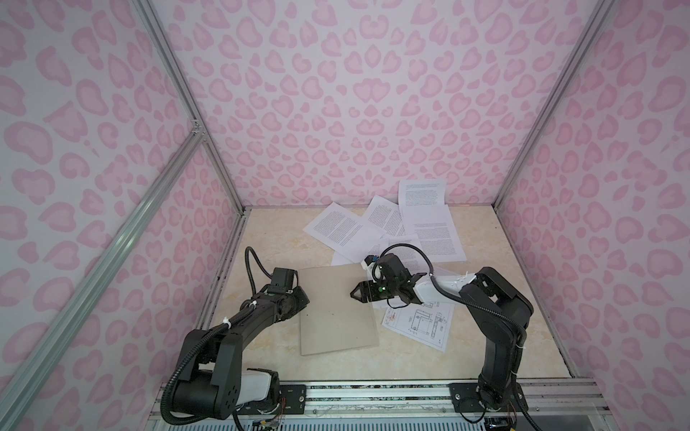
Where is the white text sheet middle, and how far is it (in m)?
(380, 206), 1.234 m
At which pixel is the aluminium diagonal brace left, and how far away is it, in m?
(78, 287), 0.545 m
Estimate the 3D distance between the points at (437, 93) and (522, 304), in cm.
70.6
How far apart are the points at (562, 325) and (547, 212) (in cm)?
38.6
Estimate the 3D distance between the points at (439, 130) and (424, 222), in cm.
38.4
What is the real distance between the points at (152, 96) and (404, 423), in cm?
112.2
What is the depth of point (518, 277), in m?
1.00
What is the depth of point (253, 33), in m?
0.77
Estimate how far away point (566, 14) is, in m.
0.73
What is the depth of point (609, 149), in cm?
73.0
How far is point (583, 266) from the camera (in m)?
0.82
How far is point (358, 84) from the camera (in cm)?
87.5
